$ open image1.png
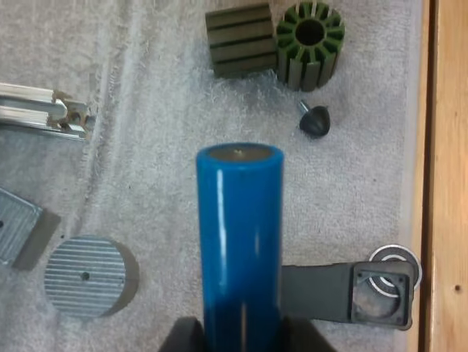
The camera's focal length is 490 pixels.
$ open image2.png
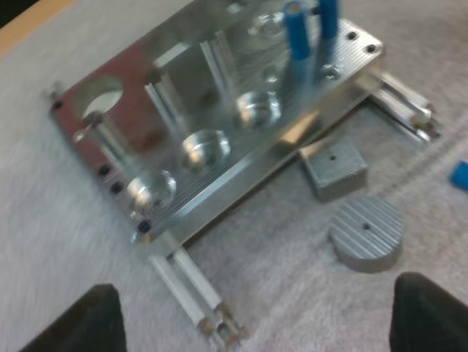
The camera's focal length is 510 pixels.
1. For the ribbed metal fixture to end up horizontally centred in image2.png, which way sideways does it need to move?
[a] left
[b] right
[a]
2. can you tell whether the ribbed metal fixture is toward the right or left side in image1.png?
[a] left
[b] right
[a]
